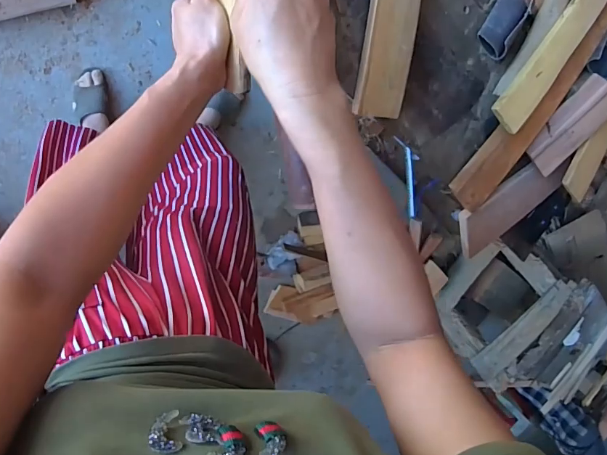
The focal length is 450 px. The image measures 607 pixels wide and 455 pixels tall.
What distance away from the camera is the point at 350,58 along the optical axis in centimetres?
47.3

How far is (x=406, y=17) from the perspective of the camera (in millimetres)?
451

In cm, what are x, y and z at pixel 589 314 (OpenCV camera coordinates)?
(105.3, 36.2, 138.0)

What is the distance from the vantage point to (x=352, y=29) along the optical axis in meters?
0.455

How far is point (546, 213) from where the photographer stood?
75.4 centimetres

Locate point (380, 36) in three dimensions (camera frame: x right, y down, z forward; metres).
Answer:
(0.090, -0.206, 0.455)

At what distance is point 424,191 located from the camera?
151.5cm

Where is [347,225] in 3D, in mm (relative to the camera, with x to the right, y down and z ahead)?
(31, -1, 312)

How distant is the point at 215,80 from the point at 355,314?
0.225 m

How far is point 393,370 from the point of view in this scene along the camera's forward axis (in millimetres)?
315

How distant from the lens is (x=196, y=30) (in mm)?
341

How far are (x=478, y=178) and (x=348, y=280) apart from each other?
14.33 inches

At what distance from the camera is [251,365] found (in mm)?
403

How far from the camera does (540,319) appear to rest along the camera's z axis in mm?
1412

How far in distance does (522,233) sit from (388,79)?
44.3 centimetres
